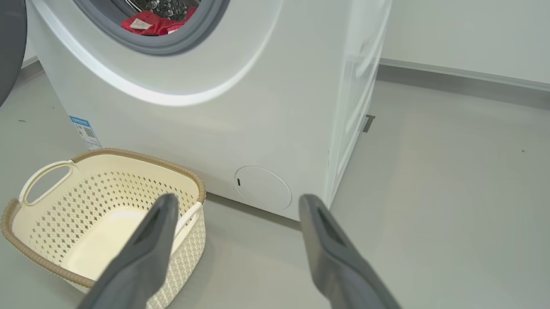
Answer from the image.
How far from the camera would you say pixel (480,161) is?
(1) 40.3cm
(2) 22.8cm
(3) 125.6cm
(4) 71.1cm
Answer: (4)
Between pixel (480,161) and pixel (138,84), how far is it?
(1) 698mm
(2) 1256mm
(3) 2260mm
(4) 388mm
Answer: (1)
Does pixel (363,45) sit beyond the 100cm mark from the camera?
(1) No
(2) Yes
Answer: (1)
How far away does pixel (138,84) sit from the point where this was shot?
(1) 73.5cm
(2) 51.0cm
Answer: (2)
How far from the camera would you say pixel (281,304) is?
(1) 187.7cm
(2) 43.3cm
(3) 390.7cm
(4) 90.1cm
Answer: (2)
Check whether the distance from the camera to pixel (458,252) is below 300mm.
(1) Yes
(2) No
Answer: (2)
